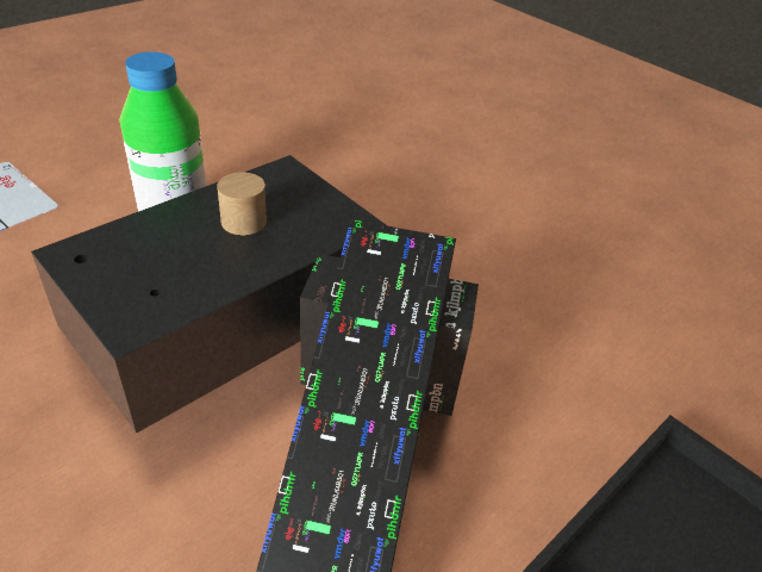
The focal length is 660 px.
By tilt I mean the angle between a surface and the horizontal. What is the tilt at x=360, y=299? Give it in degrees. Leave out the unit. 25
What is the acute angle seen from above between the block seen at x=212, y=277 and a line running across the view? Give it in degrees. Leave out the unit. 42
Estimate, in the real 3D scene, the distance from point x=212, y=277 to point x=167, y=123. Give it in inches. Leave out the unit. 4.8
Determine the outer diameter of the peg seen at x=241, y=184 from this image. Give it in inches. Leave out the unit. 1.1
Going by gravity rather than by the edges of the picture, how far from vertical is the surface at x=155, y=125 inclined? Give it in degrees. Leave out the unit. 26
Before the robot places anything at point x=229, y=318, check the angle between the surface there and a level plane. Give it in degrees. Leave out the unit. 90
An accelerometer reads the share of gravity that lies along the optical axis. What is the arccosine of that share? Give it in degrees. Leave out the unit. 48
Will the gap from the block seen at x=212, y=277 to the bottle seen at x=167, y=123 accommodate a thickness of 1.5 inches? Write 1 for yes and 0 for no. 0
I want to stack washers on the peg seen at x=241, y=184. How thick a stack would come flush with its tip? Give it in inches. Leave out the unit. 1.1
